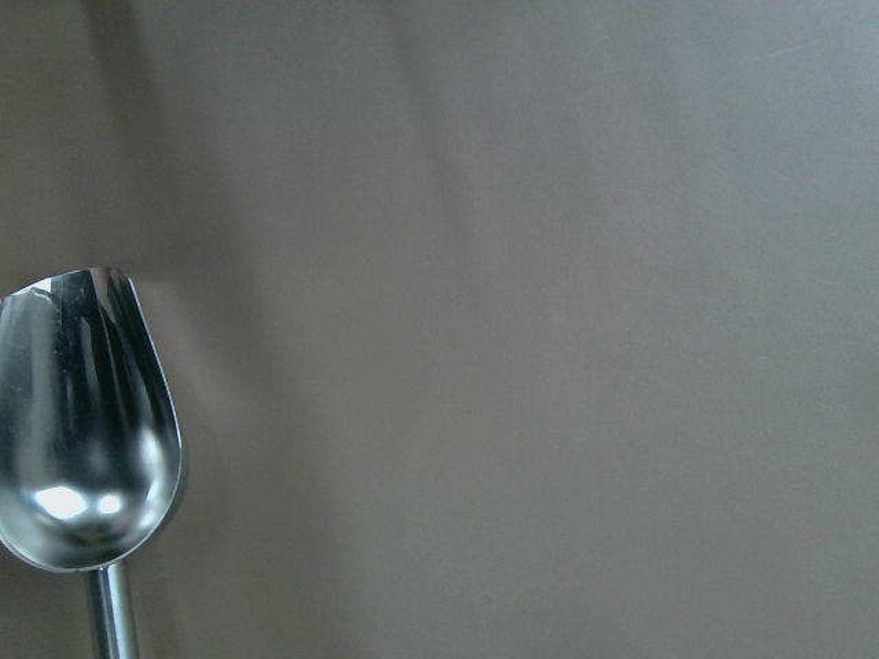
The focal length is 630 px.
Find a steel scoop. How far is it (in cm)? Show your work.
Pixel: (85, 426)
Edges: (92, 269), (92, 632)
Apparent size = 632 - 269 = 363 px
Real size ≈ 17.2 cm
Depth = focal length · real size / apparent size = 630 · 17.2 / 363 = 29.9 cm
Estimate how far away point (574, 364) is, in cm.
33.6
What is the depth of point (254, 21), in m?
0.33
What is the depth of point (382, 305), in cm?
33.4
